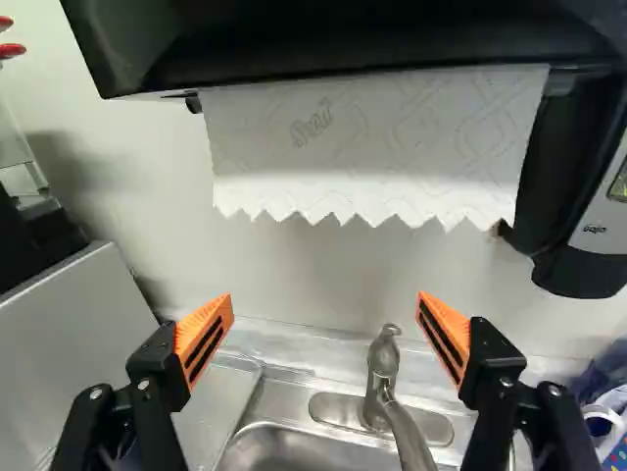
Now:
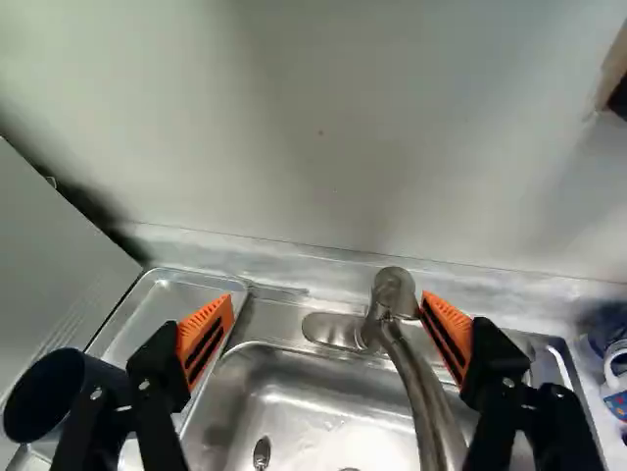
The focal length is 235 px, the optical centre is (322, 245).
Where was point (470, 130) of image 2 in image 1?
[420, 248]
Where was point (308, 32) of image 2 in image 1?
hidden
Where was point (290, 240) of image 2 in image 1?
[301, 323]
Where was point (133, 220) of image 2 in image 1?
[176, 304]
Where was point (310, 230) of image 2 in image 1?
[318, 314]
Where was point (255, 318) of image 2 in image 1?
[265, 398]
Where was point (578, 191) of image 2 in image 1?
[505, 285]
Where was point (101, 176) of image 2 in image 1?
[162, 270]
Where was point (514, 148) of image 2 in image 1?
[451, 258]
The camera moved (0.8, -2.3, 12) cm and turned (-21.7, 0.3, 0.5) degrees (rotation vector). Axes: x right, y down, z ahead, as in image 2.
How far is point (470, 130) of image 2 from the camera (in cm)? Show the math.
In image 1: (420, 248)
Lens distortion: small
With the camera's turn undone = (420, 248) rotated by (21.7, -0.3, -0.5) degrees = (425, 154)
Disparity in x = 425 - 470 = -45 px
Pixels from centre = 425 - 322 = 103 px
Depth = (focal length · move right - pixels from centre · move ahead) / disparity = (235 · 0.8 - 103 · 12) / (-45) = (188 - 1236) / (-45) = -1048 / (-45) = 23.3 cm
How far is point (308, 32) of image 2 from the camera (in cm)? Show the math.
In image 1: hidden, so can't triangulate
Depth ≈ 19.3 cm
